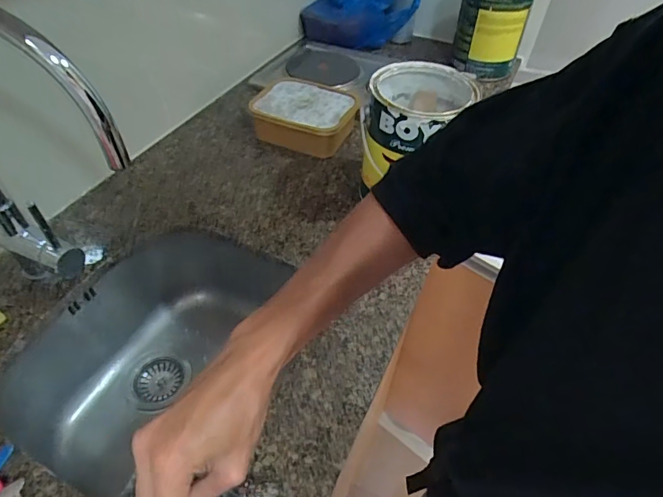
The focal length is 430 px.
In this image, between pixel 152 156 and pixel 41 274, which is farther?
pixel 152 156

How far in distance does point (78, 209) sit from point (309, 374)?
1.533 feet

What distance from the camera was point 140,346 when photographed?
31.26 inches

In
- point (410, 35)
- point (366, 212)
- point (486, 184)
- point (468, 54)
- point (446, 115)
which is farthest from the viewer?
point (410, 35)

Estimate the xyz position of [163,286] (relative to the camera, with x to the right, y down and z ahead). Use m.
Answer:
(-0.298, 0.068, 0.762)

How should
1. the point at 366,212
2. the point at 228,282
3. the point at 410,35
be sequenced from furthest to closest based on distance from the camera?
the point at 410,35
the point at 228,282
the point at 366,212

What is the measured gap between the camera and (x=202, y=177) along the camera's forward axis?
0.774 metres

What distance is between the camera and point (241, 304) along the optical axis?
2.527ft

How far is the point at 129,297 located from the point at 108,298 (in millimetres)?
34

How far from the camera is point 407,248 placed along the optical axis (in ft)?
1.250

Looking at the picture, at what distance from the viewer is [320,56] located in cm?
108.0

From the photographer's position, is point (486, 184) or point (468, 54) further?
point (468, 54)

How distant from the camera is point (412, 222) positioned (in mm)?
382

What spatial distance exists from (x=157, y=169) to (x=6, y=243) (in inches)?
10.53

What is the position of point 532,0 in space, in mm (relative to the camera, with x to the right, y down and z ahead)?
(433, -534, 927)

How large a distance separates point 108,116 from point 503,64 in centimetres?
94.3

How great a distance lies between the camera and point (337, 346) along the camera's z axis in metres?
0.570

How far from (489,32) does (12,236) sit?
981 millimetres

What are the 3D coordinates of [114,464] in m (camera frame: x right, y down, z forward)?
(-0.329, 0.327, 0.652)

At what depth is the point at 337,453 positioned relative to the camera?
48.0cm

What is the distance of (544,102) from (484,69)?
2.696ft

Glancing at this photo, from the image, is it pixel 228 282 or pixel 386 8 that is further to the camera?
pixel 386 8

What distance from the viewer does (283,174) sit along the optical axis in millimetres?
786
